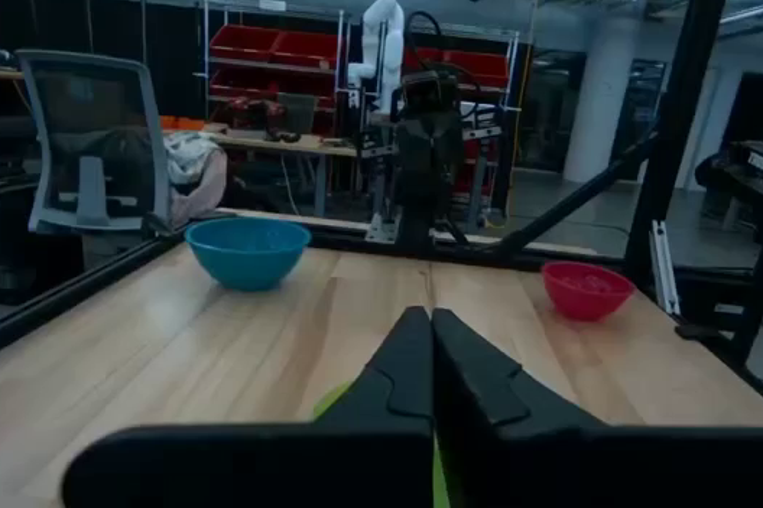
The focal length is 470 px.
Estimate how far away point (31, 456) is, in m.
0.303
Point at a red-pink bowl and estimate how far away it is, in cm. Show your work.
Location: (585, 299)
Edges: (548, 292), (632, 292)
Apparent span = 632 − 548 = 84 px
Physical span ≈ 9.9 cm
Distance = focal length × physical span ÷ apparent span = 470 × 9.9 ÷ 84 = 55.4 cm
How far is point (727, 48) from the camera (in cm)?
463.0
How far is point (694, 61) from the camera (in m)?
0.645
